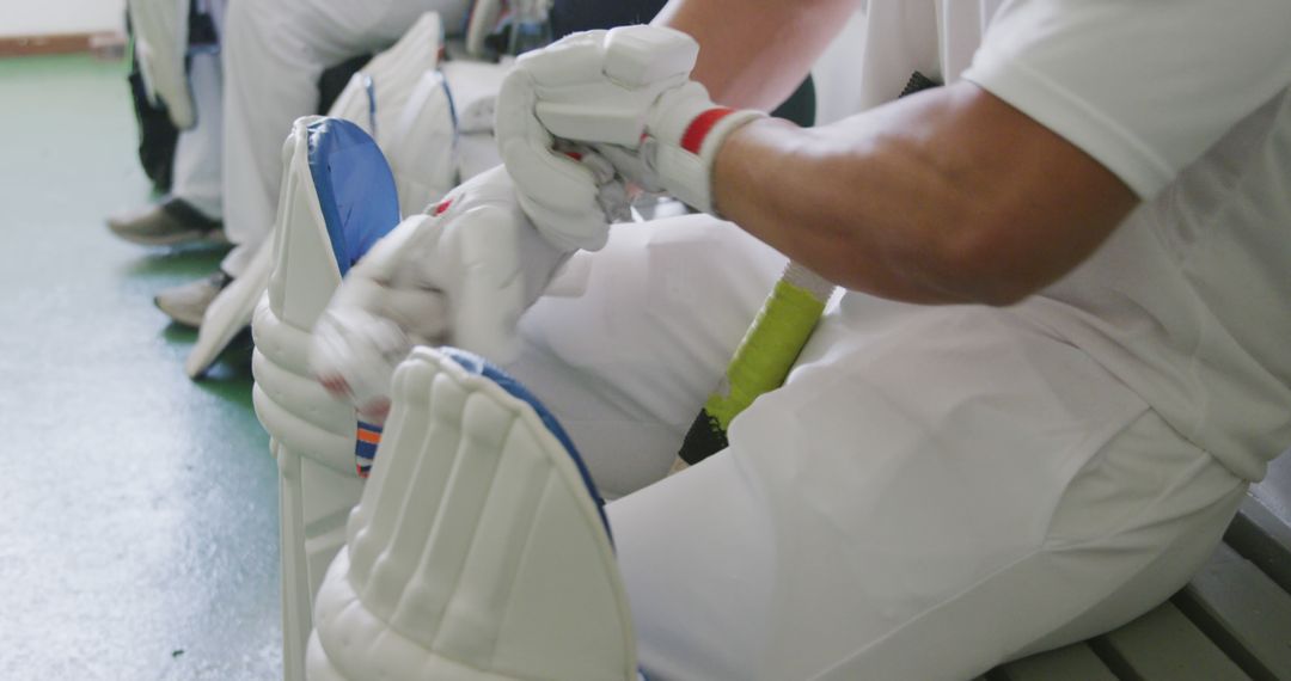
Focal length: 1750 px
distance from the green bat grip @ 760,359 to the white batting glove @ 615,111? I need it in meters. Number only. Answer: 0.22
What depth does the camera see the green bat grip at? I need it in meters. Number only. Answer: 1.33
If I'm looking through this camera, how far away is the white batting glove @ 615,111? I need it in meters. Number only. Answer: 1.25
